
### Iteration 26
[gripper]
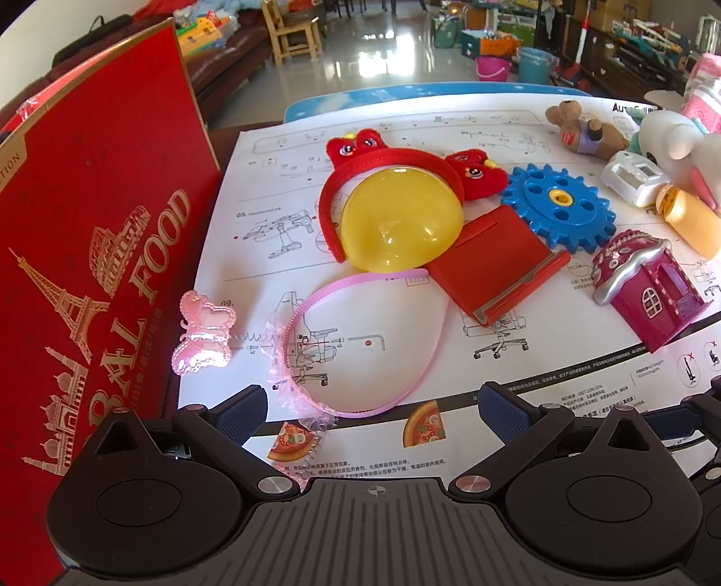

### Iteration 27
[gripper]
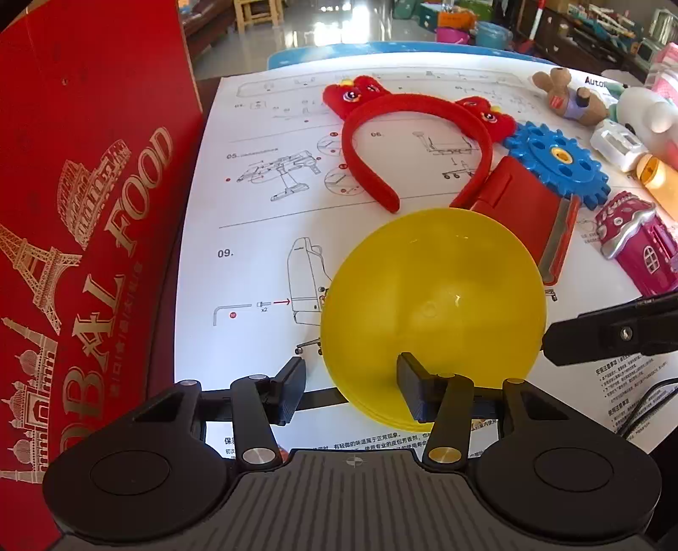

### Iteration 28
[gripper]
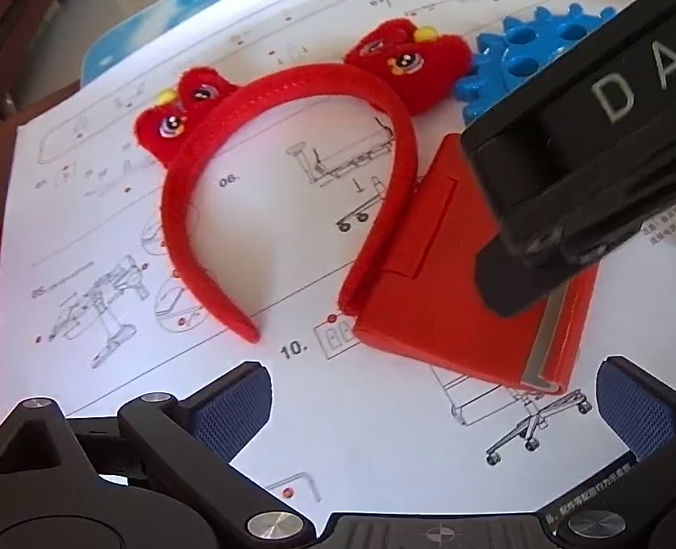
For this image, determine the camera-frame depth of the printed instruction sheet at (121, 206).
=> About 306 millimeters.
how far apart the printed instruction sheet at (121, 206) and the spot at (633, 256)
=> About 273 millimeters.
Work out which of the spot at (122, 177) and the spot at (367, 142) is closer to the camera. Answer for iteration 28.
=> The spot at (367, 142).
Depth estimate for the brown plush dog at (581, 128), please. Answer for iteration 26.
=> About 317 millimeters.
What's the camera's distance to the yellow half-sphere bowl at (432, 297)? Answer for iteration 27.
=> About 141 millimeters.
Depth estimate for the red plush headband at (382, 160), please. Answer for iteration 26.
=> About 334 millimeters.
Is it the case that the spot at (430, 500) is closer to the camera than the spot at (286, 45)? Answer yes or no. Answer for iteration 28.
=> Yes.
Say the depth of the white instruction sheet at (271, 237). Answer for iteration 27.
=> About 215 millimeters.
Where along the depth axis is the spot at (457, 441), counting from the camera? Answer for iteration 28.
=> About 183 millimeters.
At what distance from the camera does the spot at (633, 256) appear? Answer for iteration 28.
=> About 195 millimeters.
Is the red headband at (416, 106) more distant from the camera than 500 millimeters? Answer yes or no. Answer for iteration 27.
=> No.
